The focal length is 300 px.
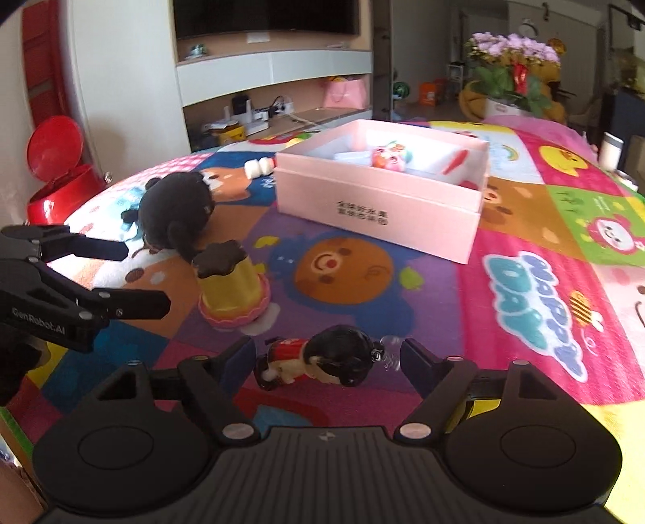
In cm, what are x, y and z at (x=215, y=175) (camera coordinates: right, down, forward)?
(-17.6, -15.3, 43.6)

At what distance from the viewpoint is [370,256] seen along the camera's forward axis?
0.257m

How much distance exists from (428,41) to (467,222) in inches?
191.95

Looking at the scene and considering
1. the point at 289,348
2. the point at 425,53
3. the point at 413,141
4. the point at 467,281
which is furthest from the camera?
the point at 425,53

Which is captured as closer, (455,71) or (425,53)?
(425,53)

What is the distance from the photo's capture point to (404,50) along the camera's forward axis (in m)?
2.949

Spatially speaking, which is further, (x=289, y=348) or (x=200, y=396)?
(x=289, y=348)

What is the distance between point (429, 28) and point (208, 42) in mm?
3956

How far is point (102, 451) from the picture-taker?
4.0cm

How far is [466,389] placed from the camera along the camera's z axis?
7.1 cm

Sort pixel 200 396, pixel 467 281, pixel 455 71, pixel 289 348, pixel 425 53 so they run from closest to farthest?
pixel 200 396
pixel 289 348
pixel 467 281
pixel 425 53
pixel 455 71

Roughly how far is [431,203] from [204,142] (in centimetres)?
143.6

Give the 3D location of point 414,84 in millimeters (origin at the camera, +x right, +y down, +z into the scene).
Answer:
(1233, -2636, 3493)

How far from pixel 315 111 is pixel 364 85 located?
0.475m

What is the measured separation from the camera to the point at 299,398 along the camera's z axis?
0.161 metres

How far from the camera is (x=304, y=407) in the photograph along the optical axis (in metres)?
0.156

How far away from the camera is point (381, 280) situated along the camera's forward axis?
0.768ft

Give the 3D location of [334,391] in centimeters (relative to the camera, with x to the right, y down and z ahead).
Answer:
(0.4, 6.8, 16.3)

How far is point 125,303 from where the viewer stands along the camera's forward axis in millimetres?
141

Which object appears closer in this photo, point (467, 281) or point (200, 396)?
point (200, 396)

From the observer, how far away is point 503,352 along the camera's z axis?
171 mm

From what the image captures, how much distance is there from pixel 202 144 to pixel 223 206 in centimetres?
122.6

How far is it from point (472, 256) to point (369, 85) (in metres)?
2.431
